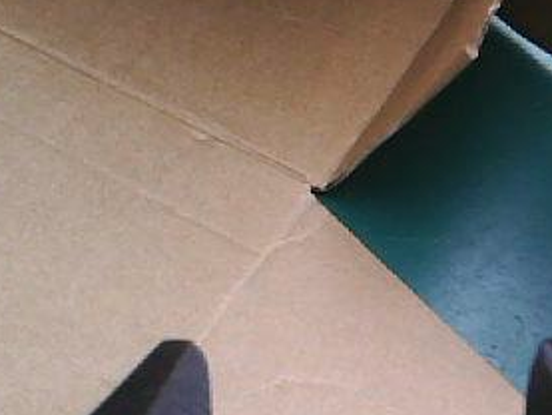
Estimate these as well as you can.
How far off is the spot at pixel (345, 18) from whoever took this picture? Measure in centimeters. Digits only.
34
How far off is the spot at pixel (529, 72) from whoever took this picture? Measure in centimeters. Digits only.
33
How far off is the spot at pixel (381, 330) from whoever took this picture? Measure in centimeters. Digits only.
28
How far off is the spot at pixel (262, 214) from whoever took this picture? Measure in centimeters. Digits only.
30
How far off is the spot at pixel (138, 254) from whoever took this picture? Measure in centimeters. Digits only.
29
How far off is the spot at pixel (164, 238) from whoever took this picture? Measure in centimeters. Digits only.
29
